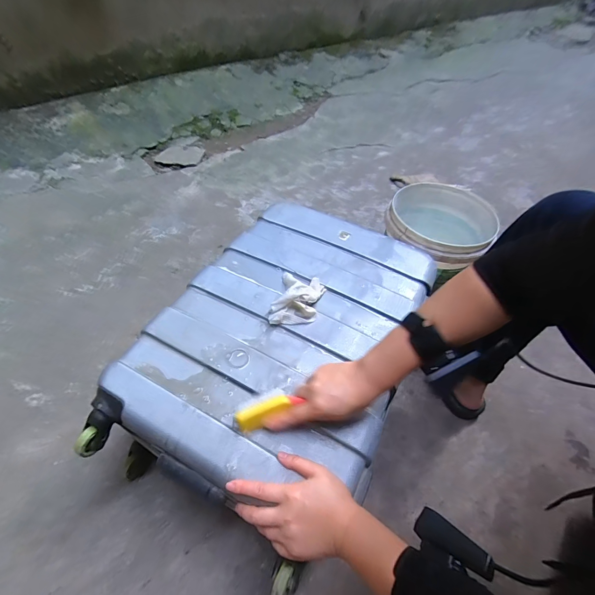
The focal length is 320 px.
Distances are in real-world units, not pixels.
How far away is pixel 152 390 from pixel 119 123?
135.2 centimetres

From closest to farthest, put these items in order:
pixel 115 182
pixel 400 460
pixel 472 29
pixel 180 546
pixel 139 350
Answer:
1. pixel 139 350
2. pixel 180 546
3. pixel 400 460
4. pixel 115 182
5. pixel 472 29

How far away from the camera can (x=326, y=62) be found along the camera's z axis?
1837 mm

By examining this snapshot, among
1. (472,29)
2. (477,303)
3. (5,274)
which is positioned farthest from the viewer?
(472,29)

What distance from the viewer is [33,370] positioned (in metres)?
0.750

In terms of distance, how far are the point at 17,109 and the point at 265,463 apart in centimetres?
163.8

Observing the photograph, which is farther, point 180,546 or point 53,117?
point 53,117

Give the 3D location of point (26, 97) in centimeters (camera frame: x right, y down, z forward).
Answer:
(-110.8, -81.6, 130.0)

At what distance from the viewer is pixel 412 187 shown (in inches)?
33.85

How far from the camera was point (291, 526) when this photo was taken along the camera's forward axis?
0.361 metres

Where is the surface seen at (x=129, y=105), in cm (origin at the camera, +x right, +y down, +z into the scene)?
(-75.2, -85.8, 142.1)

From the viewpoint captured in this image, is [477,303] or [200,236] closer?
[477,303]

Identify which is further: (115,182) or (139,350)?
(115,182)

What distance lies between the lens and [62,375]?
0.747 metres

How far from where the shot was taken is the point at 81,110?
4.382 feet

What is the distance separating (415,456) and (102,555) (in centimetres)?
61.3

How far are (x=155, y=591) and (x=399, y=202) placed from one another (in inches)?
38.94

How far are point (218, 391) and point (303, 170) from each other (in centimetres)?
109.6

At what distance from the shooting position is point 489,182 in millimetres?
1336

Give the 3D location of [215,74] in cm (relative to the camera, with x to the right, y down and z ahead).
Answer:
(-41.1, -112.0, 159.5)

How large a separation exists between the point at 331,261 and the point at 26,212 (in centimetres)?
114.3

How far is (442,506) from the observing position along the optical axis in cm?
61.8

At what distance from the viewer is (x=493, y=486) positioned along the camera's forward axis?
632mm
